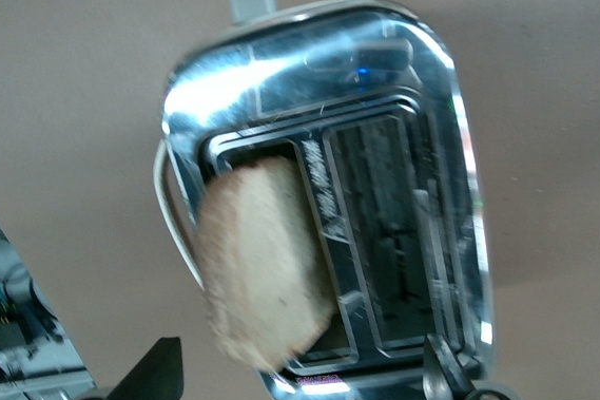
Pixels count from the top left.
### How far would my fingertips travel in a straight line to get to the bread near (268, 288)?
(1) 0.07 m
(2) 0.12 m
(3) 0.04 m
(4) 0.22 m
3

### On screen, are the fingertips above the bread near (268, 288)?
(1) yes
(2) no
2

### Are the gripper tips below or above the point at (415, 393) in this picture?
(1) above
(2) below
1

